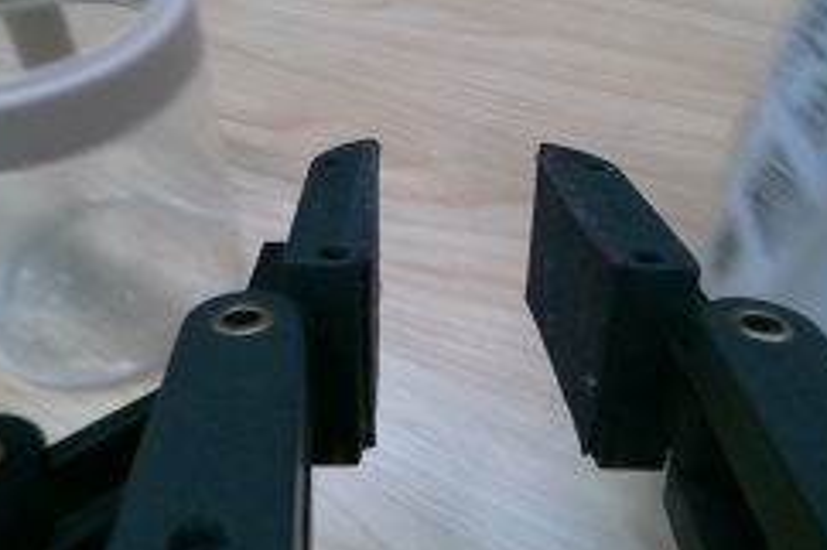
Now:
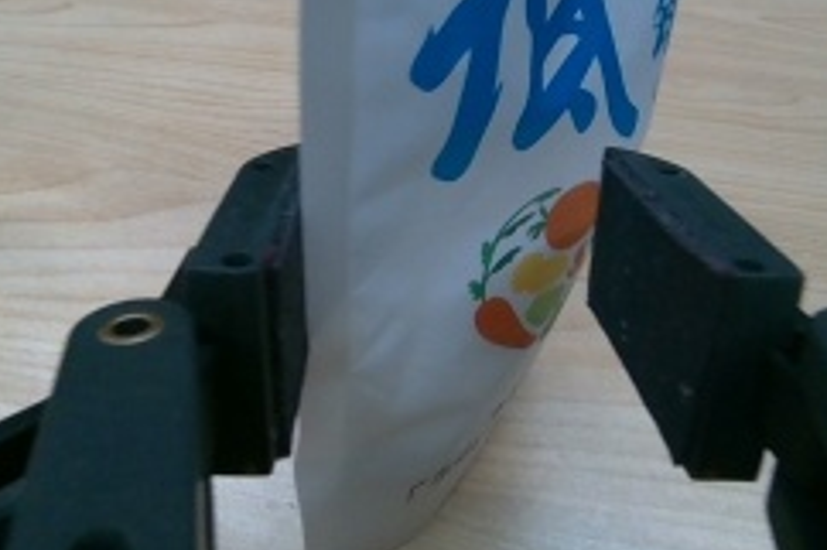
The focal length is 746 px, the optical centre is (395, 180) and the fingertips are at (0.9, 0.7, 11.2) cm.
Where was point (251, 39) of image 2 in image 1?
[563, 54]
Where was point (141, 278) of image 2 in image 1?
[494, 262]
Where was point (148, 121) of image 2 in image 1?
[479, 120]
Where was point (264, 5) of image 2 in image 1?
[571, 22]
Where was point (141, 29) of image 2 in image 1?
[459, 33]
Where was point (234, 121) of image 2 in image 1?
[558, 130]
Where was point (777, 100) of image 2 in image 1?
out of view
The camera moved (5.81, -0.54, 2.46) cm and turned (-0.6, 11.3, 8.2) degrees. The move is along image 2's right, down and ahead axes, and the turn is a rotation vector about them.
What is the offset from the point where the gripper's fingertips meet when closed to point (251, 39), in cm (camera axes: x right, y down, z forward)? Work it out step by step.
Match in image 1: (563, 54)
Lens distortion: small
Without the rotation = (563, 54) rotated by (0.6, -11.3, -8.2) degrees = (394, 37)
Shift in x = 394 - 251 = 143 px
Pixels from centre = 394 - 395 = -1 px
Depth = (focal length * move right - pixels from centre * move ahead) / shift = (746 * 5.81 - (-1) * 2.46) / 143 = (4334.26 - (-2.46)) / 143 = 4336.72 / 143 = 30.3 cm
Right of the camera = (x - centre x) * depth / focal length = (251 - 395) * 30.3 / 746 = -5.8 cm
Down from the camera = (y - centre y) * depth / focal length = (39 - 180) * 30.3 / 746 = -5.7 cm
Offset = (right, down, depth) - fingertips = (-5.8, -5.7, 30.3) - (0.9, 0.7, 11.2) = (-6.7, -6.4, 19.1) cm
Between the fingers? no
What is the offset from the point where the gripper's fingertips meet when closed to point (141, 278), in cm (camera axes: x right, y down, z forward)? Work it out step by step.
Match in image 1: (494, 262)
Lens distortion: small
Without the rotation = (494, 262) rotated by (0.6, -11.3, -8.2) degrees = (357, 249)
Shift in x = 357 - 141 = 216 px
Pixels from centre = 357 - 395 = -38 px
Depth = (focal length * move right - pixels from centre * move ahead) / shift = (746 * 5.81 - (-38) * 2.46) / 216 = (4334.26 - (-93.48)) / 216 = 4427.74 / 216 = 20.5 cm
Right of the camera = (x - centre x) * depth / focal length = (141 - 395) * 20.5 / 746 = -7.0 cm
Down from the camera = (y - centre y) * depth / focal length = (278 - 180) * 20.5 / 746 = 2.7 cm
Offset = (right, down, depth) - fingertips = (-7.0, 2.7, 20.5) - (0.9, 0.7, 11.2) = (-7.9, 2.0, 9.3) cm
Between the fingers? no
